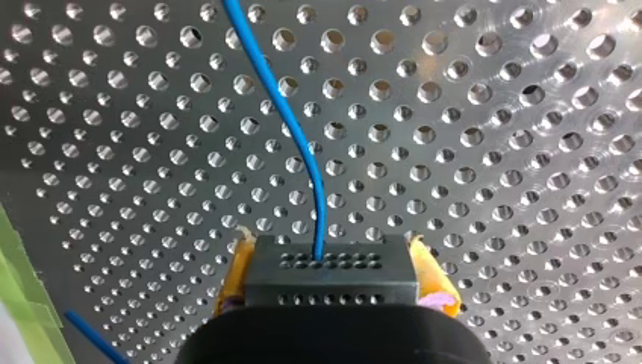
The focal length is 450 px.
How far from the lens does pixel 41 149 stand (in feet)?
0.81

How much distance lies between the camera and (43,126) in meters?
0.23

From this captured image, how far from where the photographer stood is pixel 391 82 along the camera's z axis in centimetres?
19.1

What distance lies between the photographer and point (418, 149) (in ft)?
0.68

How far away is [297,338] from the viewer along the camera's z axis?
7.7cm

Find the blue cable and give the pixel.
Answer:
[296, 129]

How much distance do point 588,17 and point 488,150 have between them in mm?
62

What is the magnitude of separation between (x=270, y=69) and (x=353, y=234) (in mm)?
98

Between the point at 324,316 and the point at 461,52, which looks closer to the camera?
the point at 324,316

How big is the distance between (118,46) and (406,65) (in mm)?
125

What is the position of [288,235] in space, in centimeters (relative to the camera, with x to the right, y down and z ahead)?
(-1.9, 2.3, 25.3)

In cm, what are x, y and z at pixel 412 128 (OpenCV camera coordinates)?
(4.0, -2.9, 20.2)

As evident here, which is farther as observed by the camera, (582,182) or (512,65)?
(582,182)

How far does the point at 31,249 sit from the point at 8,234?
16mm

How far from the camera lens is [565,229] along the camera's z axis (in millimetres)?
225

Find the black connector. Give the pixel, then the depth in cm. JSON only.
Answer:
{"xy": [330, 287], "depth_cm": 10.7}

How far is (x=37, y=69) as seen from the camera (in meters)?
0.21

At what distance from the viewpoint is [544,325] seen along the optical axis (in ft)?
0.86
